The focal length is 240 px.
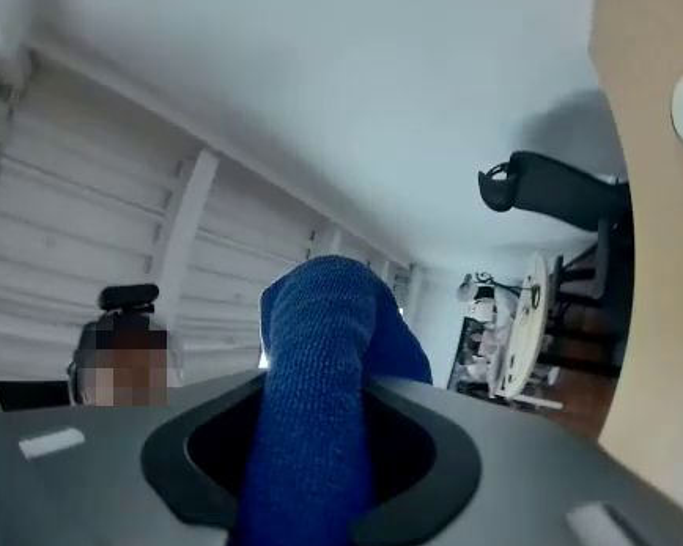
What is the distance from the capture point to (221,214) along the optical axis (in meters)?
1.848

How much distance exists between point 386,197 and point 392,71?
3.821 ft

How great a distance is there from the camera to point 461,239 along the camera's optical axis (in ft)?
8.140

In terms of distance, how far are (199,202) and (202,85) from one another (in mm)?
777

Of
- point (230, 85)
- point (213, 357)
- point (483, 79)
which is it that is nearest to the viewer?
point (483, 79)

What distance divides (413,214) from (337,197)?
0.700 meters

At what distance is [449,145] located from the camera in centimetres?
104.2

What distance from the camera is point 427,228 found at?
2.401m

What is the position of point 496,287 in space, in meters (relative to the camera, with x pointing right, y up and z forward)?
(1.805, -0.183, 2.560)

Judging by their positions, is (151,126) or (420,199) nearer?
(151,126)

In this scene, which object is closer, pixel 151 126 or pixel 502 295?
pixel 151 126

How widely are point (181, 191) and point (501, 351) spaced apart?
326.9cm

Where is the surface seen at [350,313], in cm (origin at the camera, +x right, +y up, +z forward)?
(0.4, -1.8, 10.2)

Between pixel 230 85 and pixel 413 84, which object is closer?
pixel 413 84

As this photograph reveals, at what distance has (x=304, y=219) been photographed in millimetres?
2704

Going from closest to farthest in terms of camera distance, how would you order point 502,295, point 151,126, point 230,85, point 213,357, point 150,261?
point 230,85 → point 151,126 → point 150,261 → point 213,357 → point 502,295

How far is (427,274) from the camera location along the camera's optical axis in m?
4.274

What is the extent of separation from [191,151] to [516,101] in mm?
1953

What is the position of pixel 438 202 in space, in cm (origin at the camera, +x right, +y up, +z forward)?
(73.4, 52.2, 169.4)

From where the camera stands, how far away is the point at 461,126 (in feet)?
2.910

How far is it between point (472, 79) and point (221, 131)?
4.779 feet

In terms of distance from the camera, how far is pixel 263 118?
1.118 metres

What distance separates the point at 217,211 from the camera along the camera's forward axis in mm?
1815
